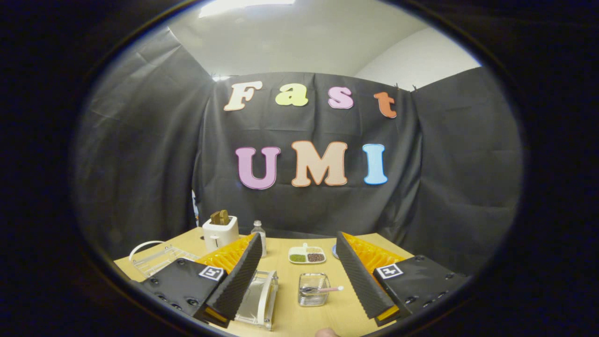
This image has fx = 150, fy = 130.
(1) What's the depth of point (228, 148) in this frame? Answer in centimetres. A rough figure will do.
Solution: It's 97 cm away.
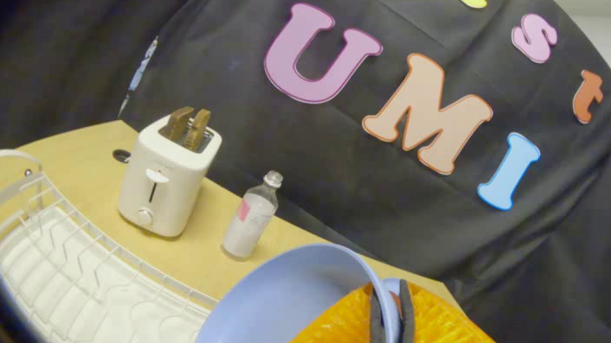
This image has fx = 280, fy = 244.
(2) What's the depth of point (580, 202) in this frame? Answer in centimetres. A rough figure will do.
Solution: It's 79 cm away.
